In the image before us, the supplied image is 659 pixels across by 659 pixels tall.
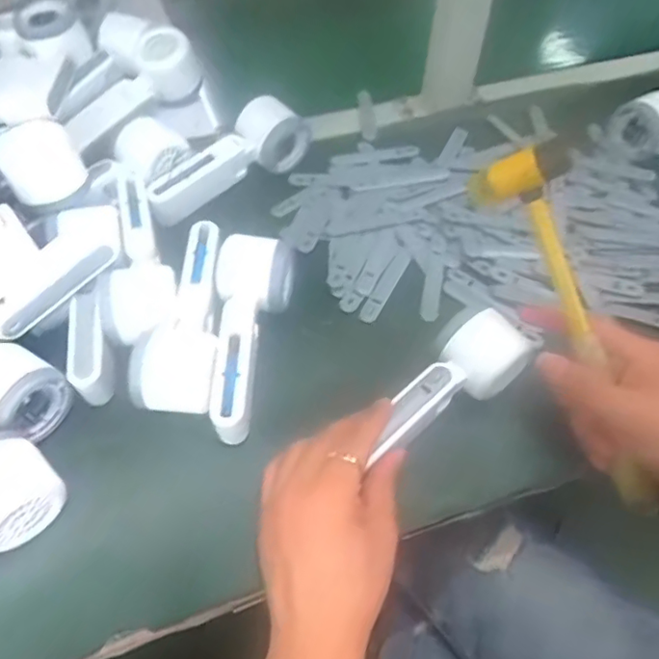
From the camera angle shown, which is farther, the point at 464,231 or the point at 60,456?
the point at 464,231

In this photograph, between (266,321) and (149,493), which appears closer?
(149,493)

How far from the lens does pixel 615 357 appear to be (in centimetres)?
39.0

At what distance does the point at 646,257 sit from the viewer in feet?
1.751

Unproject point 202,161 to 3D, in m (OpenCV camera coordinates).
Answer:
(-0.115, -0.152, 0.531)

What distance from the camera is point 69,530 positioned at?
398 mm

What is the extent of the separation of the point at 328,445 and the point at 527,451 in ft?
0.538

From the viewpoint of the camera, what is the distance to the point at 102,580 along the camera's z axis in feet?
1.323

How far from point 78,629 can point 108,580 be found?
1.36 inches

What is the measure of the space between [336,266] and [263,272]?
0.073 metres

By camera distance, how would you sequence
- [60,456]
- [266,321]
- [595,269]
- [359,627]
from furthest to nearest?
1. [595,269]
2. [266,321]
3. [60,456]
4. [359,627]

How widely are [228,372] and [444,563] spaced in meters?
0.237

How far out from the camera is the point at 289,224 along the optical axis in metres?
0.536

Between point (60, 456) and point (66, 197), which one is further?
point (66, 197)

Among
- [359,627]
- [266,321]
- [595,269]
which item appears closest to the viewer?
[359,627]

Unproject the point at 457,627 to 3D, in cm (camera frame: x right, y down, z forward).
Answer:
(10.3, 23.9, 46.9)

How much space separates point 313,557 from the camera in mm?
320

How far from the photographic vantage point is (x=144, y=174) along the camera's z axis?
0.523 meters

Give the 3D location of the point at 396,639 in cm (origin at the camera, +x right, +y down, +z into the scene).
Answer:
(5.8, 26.9, 50.8)

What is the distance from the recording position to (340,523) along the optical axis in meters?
0.327

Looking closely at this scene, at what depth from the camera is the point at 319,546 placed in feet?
1.054

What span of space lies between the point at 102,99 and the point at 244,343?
32.8 cm

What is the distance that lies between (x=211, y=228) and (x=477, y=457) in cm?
27.9
